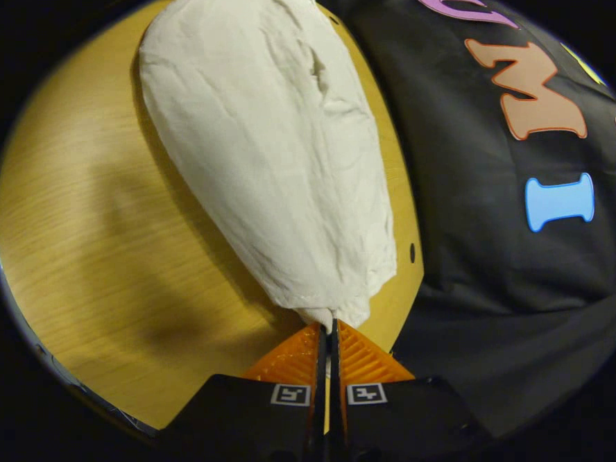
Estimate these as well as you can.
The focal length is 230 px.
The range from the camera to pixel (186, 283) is 11.0cm.
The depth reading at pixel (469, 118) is 40.4cm.
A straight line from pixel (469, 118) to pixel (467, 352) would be 86.1cm long.
